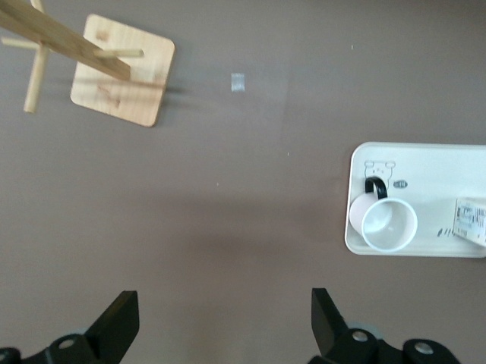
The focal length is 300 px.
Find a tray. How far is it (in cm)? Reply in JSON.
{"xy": [425, 164], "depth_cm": 55.8}
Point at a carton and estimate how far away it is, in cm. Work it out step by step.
Pixel: (472, 221)
Edge pixels: (469, 198), (469, 240)
Size in pixels = 240 - 198 = 42 px
Actual size ≈ 7.9 cm
Distance from the camera = focal length × actual size / size in pixels = 300 × 7.9 / 42 = 56.4 cm
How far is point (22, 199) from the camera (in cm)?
57.4
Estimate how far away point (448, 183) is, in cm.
56.4
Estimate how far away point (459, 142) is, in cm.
55.3
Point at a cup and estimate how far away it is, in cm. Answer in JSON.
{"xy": [389, 224], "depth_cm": 57.8}
